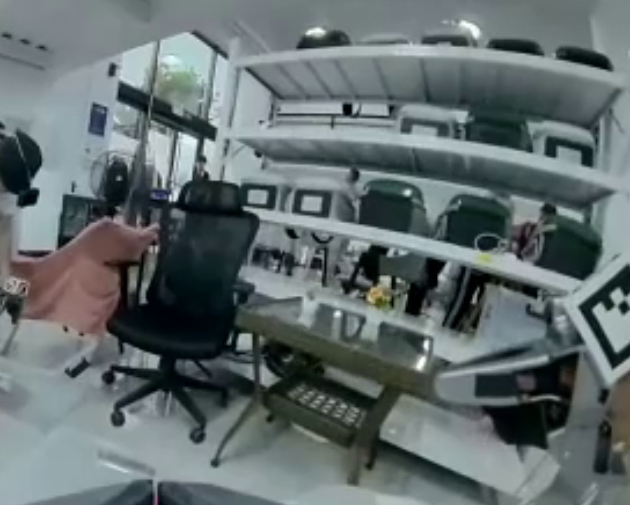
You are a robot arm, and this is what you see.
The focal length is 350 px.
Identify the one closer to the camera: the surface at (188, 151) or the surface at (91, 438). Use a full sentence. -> From the camera's viewpoint, the closer of the surface at (188, 151) and the surface at (91, 438) is the surface at (91, 438).
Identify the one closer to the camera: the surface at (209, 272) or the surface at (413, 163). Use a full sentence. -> From the camera's viewpoint, the closer of the surface at (209, 272) and the surface at (413, 163) is the surface at (209, 272).
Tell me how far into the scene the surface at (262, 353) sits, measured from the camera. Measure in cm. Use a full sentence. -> The depth of the surface at (262, 353) is 201 cm.
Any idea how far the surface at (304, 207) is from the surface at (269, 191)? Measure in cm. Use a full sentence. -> In the real scene, the surface at (304, 207) and the surface at (269, 191) are separated by 23 cm, point to point.
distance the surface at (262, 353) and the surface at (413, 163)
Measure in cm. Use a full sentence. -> The estimated distance from the surface at (413, 163) to the surface at (262, 353) is 134 cm.
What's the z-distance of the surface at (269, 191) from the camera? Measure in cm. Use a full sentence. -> Looking through the camera, the surface at (269, 191) is about 211 cm away.
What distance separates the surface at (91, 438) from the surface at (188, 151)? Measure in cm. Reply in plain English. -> Straight-line distance, the surface at (91, 438) to the surface at (188, 151): 701 cm.
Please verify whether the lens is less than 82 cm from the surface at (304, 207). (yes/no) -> no
